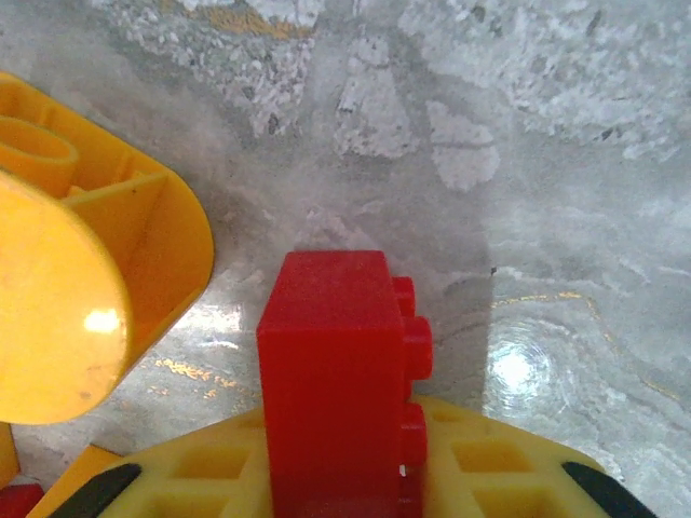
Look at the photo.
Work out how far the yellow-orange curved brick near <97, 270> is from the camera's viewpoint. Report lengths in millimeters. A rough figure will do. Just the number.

53

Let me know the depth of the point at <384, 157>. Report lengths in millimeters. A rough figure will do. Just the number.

77

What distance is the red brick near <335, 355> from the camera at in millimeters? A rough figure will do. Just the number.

57

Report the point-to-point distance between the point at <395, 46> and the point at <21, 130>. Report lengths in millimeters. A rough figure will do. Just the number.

62

